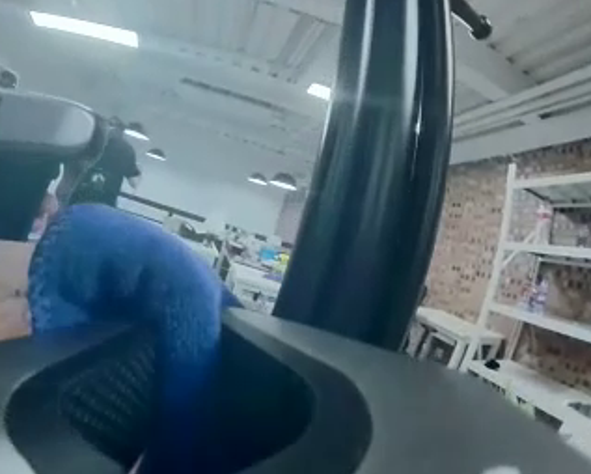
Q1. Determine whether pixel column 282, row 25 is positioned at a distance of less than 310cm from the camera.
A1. yes

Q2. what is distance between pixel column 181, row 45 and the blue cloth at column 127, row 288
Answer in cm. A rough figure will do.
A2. 374cm

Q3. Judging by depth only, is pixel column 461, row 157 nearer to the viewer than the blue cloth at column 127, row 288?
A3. no

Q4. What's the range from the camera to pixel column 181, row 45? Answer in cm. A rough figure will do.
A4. 273cm

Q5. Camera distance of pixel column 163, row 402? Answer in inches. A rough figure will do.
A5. 3in

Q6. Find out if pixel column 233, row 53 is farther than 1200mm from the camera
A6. yes

